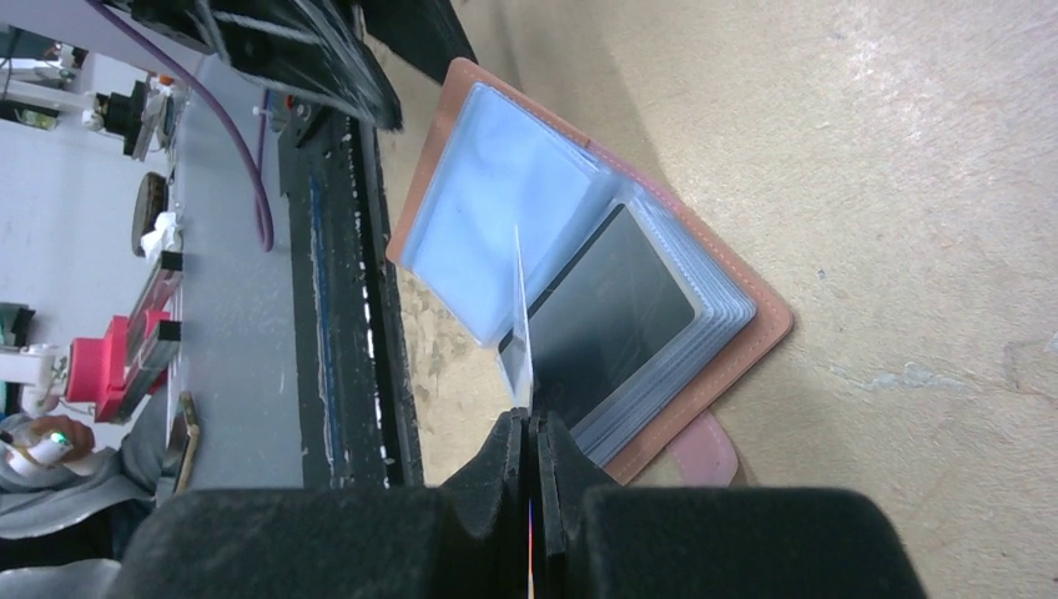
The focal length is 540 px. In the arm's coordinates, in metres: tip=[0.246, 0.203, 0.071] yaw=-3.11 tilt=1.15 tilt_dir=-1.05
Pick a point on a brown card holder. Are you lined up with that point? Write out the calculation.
Brown card holder: at (769, 325)
Spot straight below the gripper: (628, 397)
Offset right in the picture ≈ 0.041 m
Offset up in the picture ≈ 0.023 m
Picture right, in the arm's axes = (cos(yaw), sin(yaw)) = (cos(-3.11), sin(-3.11)) = (-1.000, -0.032)
Picture up, in the arm's axes = (-sin(yaw), cos(yaw)) = (0.032, -1.000)
Move = offset right · picture right + offset up · picture up = 0.041 · (-1.000, -0.032) + 0.023 · (0.032, -1.000) = (-0.040, -0.024) m
Goal = tip + move = (0.246, 0.203) + (-0.040, -0.024) = (0.206, 0.179) m
Distance to move = √((-0.040)² + (-0.024)²) = 0.047 m
Lined up (within 0.02 m)? 0.047 ≥ 0.02, so no
